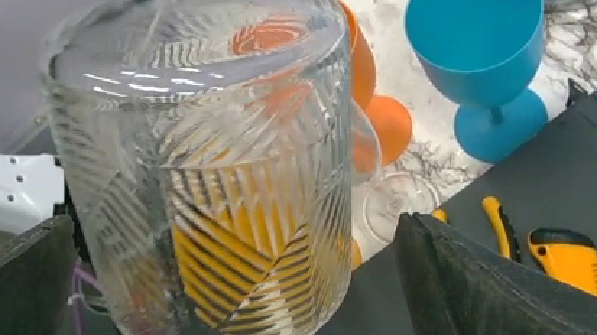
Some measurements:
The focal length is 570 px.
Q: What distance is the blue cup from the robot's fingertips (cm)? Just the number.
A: 31.4
